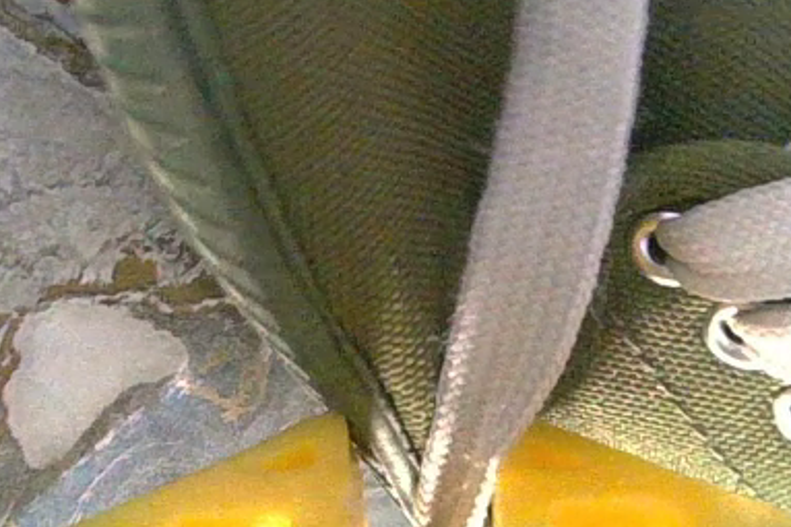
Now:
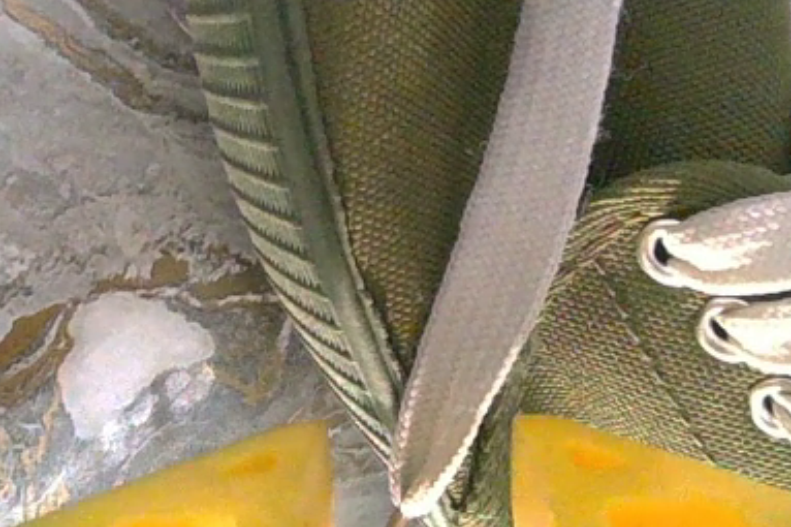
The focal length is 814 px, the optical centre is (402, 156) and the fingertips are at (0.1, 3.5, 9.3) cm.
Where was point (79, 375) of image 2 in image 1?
[28, 394]
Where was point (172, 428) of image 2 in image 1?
[140, 450]
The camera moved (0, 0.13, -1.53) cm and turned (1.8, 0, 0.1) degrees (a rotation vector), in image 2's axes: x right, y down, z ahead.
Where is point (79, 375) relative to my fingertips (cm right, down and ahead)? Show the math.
In image 1: (28, 394)
Lens distortion: small
Corrected for the turn = (28, 394) rotated by (-1.8, 0, -0.1) degrees = (25, 423)
Parallax in x = 25 − 79 = -54 px
Pixels from centre = 25 − 402 = -377 px
Depth = (focal length × move right − pixels from centre × move ahead) / parallax = (814 × 0 − (-377) × (-1.53)) / (-54) = (0 − 576.81) / (-54) = -576.81 / (-54) = 10.7 cm
Right of the camera = (x − centre x) × depth / focal length = (79 − 402) × 10.7 / 814 = -4.2 cm
Down from the camera = (y − centre y) × depth / focal length = (375 − 156) × 10.7 / 814 = 2.9 cm
Offset = (right, down, depth) − fingertips = (-4.2, 2.9, 10.7) − (0.1, 3.5, 9.3) = (-4.3, -0.6, 1.4) cm
Between the fingers? maybe
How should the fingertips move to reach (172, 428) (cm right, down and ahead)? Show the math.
In image 1: (140, 450)
Lens distortion: small
Corrected for the turn = (140, 450) rotated by (-1.8, 0, -0.1) degrees = (137, 480)
Parallax in y = 480 − 428 = 52 px
Pixels from centre = 480 − 156 = 324 px
Depth = (focal length × move down − pixels from centre × move ahead) / parallax = (814 × 0.13 − 324 × (-1.53)) / 52 = (105.82 − (-495.72)) / 52 = 601.54 / 52 = 11.6 cm
Right of the camera = (x − centre x) × depth / focal length = (172 − 402) × 11.6 / 814 = -3.3 cm
Down from the camera = (y − centre y) × depth / focal length = (428 − 156) × 11.6 / 814 = 3.9 cm
Offset = (right, down, depth) − fingertips = (-3.3, 3.9, 11.6) − (0.1, 3.5, 9.3) = (-3.4, 0.4, 2.3) cm
Between the fingers? no
